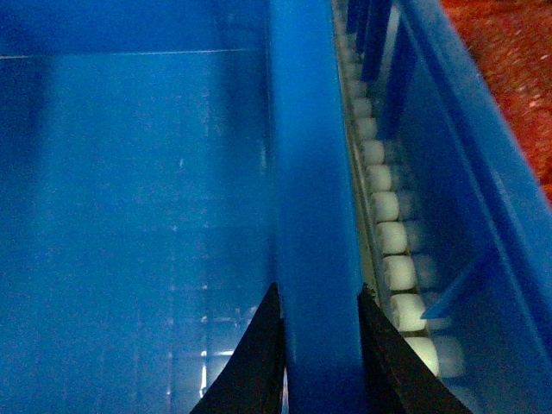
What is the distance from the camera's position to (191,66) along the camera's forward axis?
10.68 inches

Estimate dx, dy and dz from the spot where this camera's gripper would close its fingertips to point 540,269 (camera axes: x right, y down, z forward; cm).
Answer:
(8.9, -0.2, 2.9)

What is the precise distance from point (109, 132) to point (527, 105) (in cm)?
31.2

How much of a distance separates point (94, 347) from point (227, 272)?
92 millimetres

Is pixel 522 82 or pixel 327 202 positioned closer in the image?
pixel 327 202

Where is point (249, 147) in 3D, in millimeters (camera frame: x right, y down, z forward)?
(-24, -50, 252)

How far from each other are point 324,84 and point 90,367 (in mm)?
214

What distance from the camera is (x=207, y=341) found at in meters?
0.210

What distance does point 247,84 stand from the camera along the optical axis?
267 mm

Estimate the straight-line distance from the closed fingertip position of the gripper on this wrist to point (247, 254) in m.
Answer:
0.133

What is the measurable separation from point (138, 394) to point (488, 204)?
21.2cm

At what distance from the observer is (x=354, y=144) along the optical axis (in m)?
0.313

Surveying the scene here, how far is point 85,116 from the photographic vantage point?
259mm

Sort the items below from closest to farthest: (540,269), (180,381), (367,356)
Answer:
1. (367,356)
2. (540,269)
3. (180,381)

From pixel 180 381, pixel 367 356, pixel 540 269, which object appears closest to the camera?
pixel 367 356

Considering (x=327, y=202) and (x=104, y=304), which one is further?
(x=104, y=304)

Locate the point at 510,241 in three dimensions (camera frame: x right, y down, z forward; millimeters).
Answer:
(94, 11, 142)

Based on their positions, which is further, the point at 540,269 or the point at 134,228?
the point at 134,228

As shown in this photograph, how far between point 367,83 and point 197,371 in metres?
0.286

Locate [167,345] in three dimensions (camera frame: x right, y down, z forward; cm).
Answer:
(-7.0, 8.0, 21.1)

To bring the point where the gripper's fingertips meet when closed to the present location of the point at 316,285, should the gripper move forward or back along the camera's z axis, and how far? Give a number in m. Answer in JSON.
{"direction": "back", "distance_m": 0.026}

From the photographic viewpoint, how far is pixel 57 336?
0.213 meters

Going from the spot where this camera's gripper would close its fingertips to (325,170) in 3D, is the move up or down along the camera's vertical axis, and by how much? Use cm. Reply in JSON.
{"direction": "up", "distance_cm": 3.3}

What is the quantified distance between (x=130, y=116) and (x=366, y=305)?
0.244 m

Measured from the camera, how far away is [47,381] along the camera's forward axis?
0.203m

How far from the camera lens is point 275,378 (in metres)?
0.068

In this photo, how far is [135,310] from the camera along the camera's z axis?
21.8 centimetres
